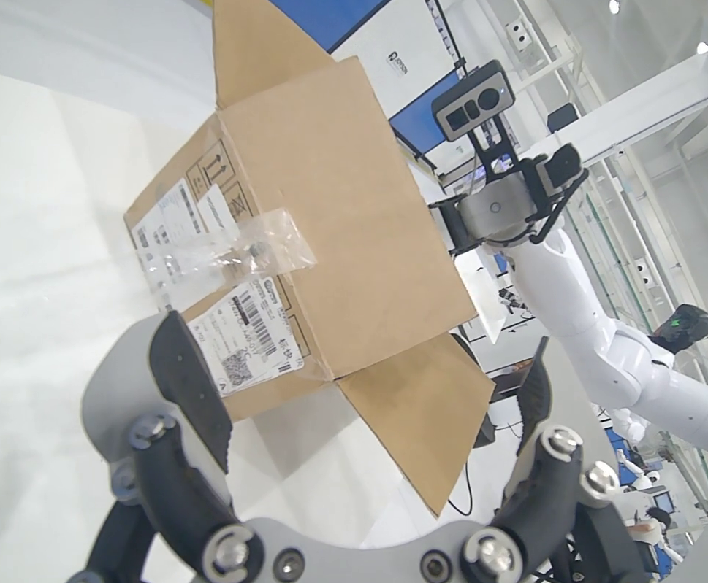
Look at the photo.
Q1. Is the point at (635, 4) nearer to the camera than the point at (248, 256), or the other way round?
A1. point at (248, 256)

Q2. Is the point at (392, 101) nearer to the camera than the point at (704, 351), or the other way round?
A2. point at (392, 101)

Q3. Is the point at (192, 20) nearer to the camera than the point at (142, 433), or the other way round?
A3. point at (142, 433)

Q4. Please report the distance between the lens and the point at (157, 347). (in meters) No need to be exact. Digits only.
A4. 0.1

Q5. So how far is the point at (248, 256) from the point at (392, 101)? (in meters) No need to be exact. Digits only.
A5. 4.1

